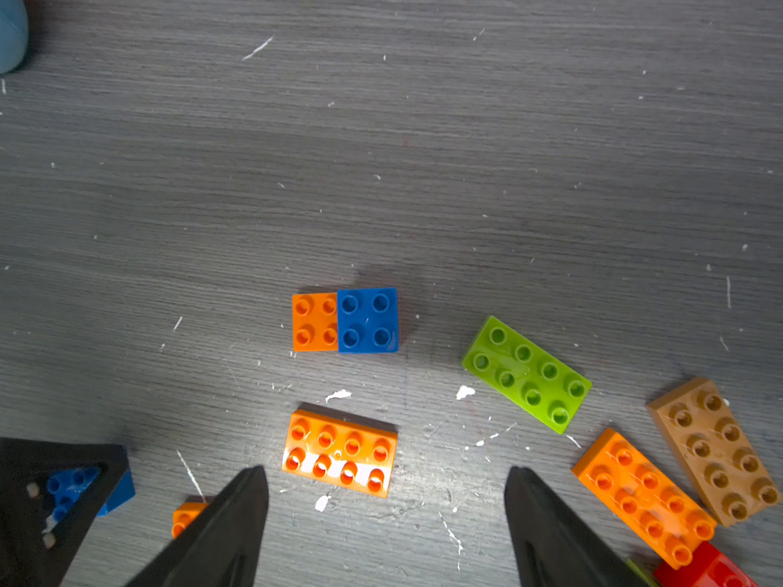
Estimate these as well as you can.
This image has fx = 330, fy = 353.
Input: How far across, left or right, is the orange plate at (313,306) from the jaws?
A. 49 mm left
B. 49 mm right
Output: A
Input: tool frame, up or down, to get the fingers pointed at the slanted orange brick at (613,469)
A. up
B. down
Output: B
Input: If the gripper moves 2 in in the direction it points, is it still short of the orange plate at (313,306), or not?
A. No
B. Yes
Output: B
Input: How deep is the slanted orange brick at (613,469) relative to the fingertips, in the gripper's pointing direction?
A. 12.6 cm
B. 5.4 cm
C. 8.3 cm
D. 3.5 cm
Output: B
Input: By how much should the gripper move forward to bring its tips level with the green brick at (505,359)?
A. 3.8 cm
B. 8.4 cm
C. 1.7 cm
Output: B
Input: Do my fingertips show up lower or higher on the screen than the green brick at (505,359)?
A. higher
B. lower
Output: B
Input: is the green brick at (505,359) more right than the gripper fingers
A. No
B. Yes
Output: B
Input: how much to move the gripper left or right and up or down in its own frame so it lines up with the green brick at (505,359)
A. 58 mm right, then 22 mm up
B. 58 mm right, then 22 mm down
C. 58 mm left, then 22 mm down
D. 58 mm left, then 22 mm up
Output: B
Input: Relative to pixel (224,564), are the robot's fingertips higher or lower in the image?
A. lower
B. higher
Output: B
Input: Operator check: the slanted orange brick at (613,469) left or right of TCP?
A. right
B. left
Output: A
